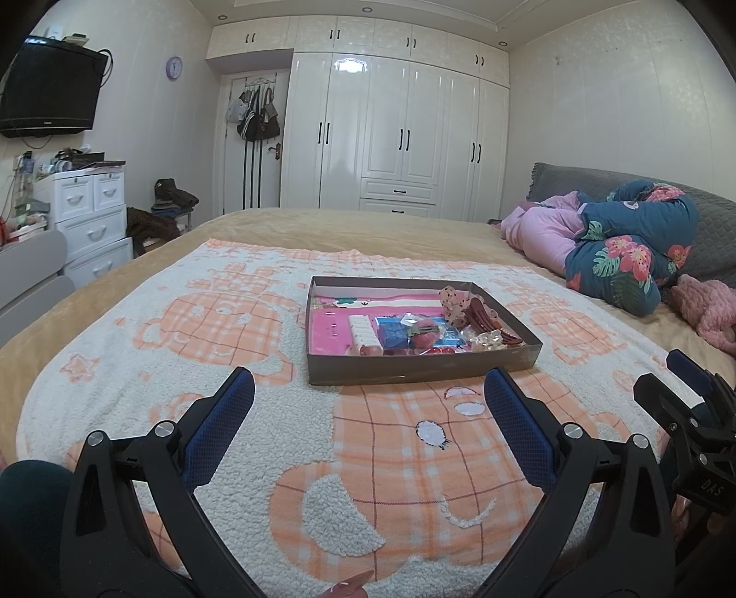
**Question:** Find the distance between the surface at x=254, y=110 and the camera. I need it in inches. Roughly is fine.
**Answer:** 101 inches

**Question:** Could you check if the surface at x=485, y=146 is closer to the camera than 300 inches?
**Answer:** yes

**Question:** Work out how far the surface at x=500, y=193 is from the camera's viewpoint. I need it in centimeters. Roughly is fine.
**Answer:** 279 centimeters

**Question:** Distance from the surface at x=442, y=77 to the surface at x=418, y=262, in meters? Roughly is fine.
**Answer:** 2.72 meters

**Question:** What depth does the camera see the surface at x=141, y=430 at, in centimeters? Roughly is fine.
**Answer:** 17 centimeters

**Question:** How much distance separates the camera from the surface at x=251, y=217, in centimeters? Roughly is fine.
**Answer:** 127 centimeters

